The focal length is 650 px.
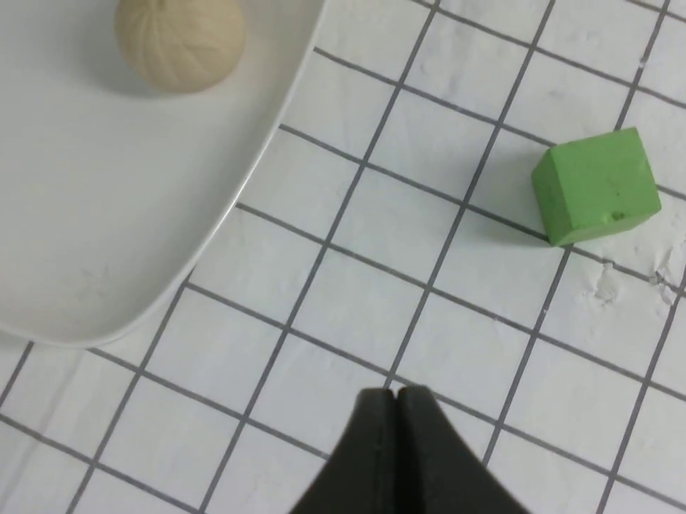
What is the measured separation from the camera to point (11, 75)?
0.28 metres

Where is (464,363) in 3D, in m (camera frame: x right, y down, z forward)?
(0.048, 0.042, 0.253)

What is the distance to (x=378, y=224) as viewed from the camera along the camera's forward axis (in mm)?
266

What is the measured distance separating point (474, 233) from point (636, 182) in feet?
0.21

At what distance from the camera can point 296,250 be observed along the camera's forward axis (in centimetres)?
26.5

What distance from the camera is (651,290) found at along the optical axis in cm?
25.7

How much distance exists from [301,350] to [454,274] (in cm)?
6.8

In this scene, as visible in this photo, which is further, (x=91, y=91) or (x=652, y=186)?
(x=91, y=91)

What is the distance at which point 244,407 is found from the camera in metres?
0.25

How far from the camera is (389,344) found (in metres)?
0.26

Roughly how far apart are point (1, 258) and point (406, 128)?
176mm

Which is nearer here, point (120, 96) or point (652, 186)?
point (652, 186)

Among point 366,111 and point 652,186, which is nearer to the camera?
point 652,186

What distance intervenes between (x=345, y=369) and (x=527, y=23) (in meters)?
0.17

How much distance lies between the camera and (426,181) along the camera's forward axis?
269 millimetres

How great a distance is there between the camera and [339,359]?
0.26 meters

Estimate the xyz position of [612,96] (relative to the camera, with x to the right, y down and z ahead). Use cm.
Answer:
(11.4, -6.8, 27.4)

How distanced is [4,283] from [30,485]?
0.08 m

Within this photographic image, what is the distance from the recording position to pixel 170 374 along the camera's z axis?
25.7 centimetres

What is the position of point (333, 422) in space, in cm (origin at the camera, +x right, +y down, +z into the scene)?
(-0.4, 6.5, 25.1)

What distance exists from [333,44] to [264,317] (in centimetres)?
12.2
